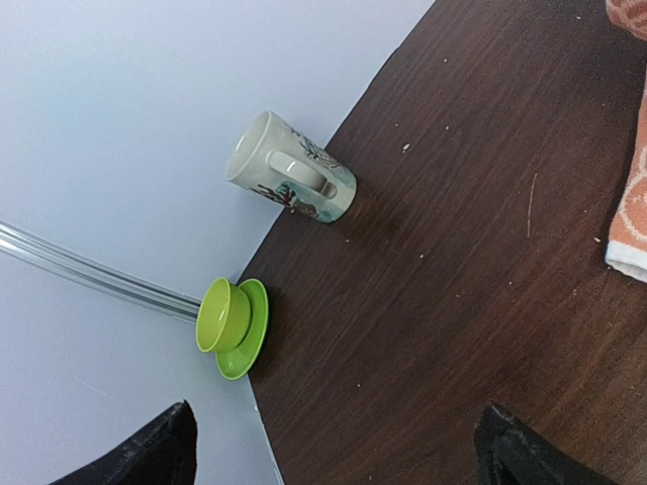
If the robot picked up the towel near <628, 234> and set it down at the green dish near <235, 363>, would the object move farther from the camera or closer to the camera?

farther

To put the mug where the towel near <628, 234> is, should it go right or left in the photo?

right

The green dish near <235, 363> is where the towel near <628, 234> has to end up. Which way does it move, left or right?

left

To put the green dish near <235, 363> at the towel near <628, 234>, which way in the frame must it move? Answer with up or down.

up

